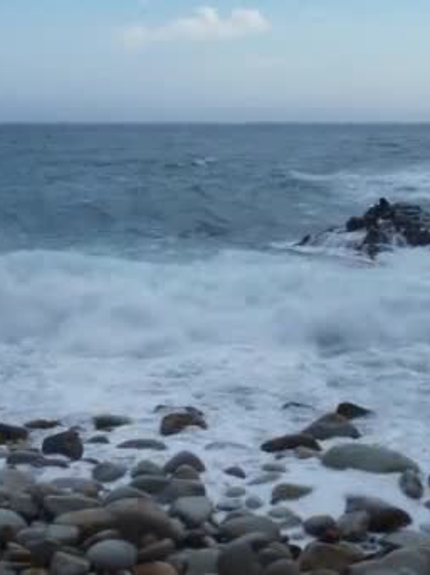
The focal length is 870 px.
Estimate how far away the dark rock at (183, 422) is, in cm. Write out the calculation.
Opposite edges: (158, 429), (206, 420)
True size ~ 30.7 cm
Apparent size = sqrt((206 - 158)**2 + (429 - 420)**2) = 49 px
Distance = focal length * true size / apparent size = 870 * 30.7 / 49 = 545.1 cm
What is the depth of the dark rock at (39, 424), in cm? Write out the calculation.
Opposite edges: (23, 424), (61, 424)
True size ~ 24.6 cm
Apparent size = 61 - 23 = 38 px
Distance = focal length * true size / apparent size = 870 * 24.6 / 38 = 563.2 cm
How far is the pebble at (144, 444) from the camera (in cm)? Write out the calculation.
Opposite edges: (116, 445), (167, 447)
True size ~ 30.3 cm
Apparent size = sqrt((167 - 116)**2 + (447 - 445)**2) = 51 px
Distance = focal length * true size / apparent size = 870 * 30.3 / 51 = 516.9 cm
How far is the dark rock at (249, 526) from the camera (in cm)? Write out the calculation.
Opposite edges: (218, 527), (278, 526)
True size ~ 27.7 cm
Apparent size = sqrt((278 - 218)**2 + (527 - 526)**2) = 60 px
Distance = focal length * true size / apparent size = 870 * 27.7 / 60 = 401.6 cm
